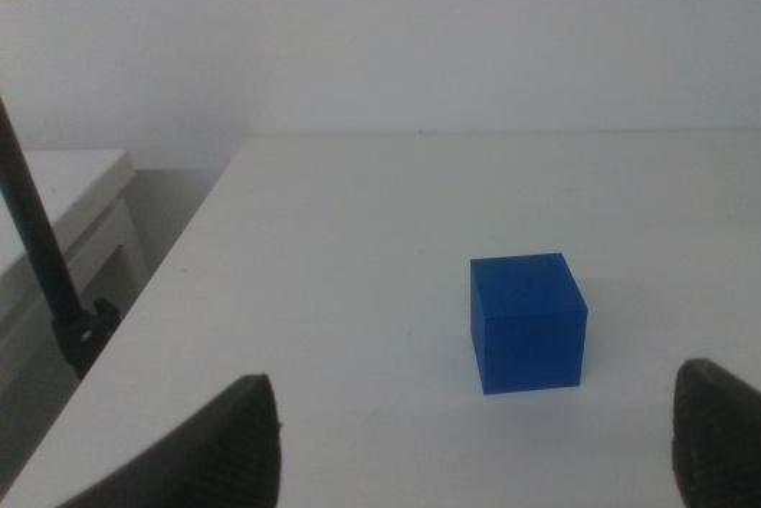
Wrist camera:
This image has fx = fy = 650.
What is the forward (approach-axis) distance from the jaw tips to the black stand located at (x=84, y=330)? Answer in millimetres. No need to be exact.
314 mm
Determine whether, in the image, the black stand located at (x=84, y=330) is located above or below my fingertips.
above
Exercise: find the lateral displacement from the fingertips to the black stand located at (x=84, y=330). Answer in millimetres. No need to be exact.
left 270 mm
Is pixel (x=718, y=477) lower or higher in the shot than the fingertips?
lower
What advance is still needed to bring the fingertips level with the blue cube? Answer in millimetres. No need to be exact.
177 mm
